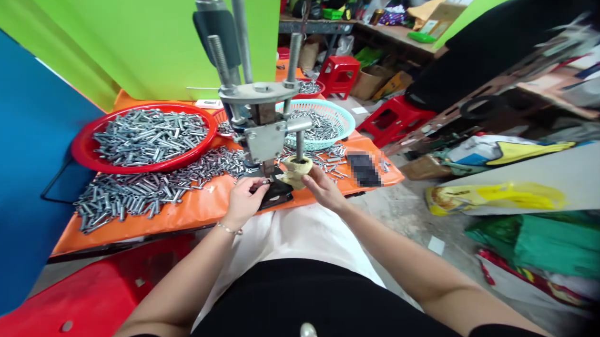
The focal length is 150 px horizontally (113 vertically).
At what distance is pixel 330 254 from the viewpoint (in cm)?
35.9

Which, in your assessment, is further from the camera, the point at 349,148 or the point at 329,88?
the point at 329,88

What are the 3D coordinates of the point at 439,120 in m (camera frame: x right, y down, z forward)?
(0.324, -0.150, 0.402)

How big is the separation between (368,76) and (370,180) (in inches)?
79.67

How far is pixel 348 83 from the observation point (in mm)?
1719

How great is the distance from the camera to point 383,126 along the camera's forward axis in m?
1.733

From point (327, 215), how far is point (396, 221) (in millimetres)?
991

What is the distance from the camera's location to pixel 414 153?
1.614 m

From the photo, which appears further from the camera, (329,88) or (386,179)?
(329,88)

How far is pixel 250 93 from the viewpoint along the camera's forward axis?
126 millimetres

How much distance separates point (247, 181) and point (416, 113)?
144.2cm

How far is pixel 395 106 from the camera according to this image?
4.250 feet

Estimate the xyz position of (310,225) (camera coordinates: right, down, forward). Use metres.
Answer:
(0.025, 0.201, 0.403)

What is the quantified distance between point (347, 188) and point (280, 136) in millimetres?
335

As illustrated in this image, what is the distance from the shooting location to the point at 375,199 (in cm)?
122.1

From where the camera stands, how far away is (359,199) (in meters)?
1.189

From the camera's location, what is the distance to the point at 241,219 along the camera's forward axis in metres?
0.269

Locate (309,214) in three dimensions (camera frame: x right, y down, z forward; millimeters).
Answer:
(22, 169, 417)

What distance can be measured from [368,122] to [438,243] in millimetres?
1337

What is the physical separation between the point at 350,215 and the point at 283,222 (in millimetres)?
204
